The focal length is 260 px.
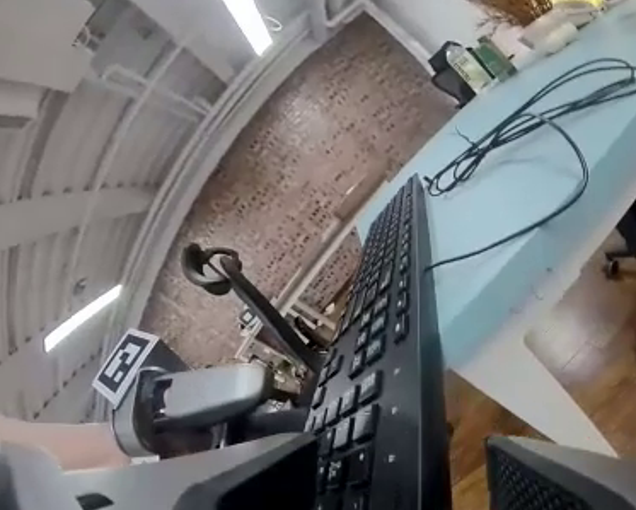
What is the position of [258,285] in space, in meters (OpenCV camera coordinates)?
(-0.905, 0.445, 4.009)

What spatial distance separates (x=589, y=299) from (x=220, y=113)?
3822 millimetres

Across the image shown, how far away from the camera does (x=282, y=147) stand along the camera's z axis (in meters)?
3.572

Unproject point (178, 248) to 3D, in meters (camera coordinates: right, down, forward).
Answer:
(-2.126, -0.147, 3.992)

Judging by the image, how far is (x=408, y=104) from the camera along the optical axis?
3311mm

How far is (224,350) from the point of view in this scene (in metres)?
4.246

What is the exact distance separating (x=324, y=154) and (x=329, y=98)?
772 millimetres

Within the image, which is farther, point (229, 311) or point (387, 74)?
point (229, 311)

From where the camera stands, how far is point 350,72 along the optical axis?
3295 mm

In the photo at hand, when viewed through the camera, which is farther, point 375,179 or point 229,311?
point 229,311

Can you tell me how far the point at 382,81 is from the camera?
129.13 inches

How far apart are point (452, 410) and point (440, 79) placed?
9.213 ft

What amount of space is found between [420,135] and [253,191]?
2.434 metres

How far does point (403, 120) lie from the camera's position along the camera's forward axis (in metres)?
3.365

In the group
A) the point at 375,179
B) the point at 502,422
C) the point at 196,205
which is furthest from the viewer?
the point at 196,205

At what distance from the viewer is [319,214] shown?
372.4 centimetres

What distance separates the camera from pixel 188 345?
4293mm

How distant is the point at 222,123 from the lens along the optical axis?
10.884 ft

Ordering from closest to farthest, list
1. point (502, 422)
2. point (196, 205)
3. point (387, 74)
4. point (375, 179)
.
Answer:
point (502, 422)
point (375, 179)
point (387, 74)
point (196, 205)

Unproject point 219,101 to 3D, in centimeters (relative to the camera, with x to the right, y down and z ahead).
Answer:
(-121.9, -178.3, 297.8)

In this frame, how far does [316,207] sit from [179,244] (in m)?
2.126

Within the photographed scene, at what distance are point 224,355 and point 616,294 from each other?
4.854m

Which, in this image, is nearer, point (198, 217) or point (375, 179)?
point (375, 179)
